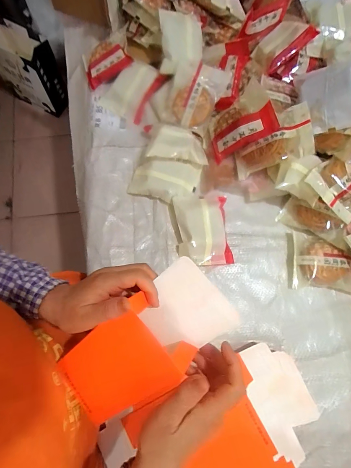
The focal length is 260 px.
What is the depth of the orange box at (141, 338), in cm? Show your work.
Endpoints: (79, 403), (216, 287)
True span ≈ 20.7 cm
Apparent span = sqrt((216 - 79)^2 + (403 - 287)^2) = 180 px
Depth = focal length * true span / apparent span = 260 * 20.7 / 180 = 29.9 cm
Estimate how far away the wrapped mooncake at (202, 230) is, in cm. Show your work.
Endpoints: (202, 198), (202, 265)
True span ≈ 11.9 cm
Apparent span = 265 - 198 = 67 px
Depth = focal length * true span / apparent span = 260 * 11.9 / 67 = 46.2 cm
